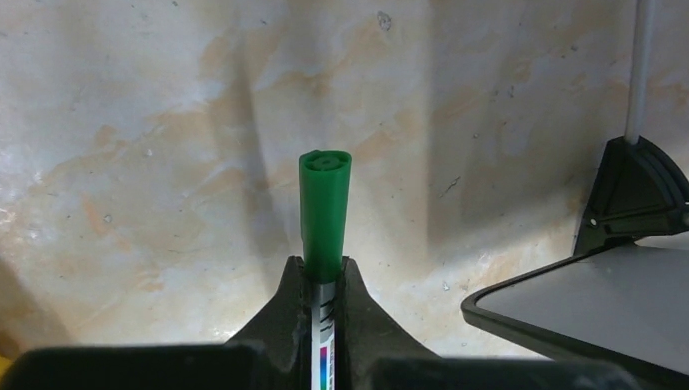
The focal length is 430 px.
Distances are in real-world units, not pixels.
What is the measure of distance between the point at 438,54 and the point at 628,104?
9.5 cm

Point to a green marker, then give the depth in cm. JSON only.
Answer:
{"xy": [324, 205], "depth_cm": 10.9}

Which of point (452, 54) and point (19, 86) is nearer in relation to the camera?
point (19, 86)

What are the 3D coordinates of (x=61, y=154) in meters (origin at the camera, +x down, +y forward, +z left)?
(-0.011, 0.116, 0.078)

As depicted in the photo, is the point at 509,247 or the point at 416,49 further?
the point at 509,247

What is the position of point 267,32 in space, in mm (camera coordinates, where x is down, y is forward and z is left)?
(-45, 122, 22)

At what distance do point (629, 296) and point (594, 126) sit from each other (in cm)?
8.4

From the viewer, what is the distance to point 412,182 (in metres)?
0.163

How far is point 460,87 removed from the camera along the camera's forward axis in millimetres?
152

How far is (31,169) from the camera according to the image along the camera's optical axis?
11.4 cm

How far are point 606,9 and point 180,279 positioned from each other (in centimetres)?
17.8

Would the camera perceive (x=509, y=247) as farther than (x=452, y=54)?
Yes

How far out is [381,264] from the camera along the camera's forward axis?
17.6cm

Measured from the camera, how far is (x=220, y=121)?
12.8cm

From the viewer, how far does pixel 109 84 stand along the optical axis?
11.3 centimetres

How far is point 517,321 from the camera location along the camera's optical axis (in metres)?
0.132

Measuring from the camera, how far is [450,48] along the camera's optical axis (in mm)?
144

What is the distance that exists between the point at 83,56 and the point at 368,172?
0.092m
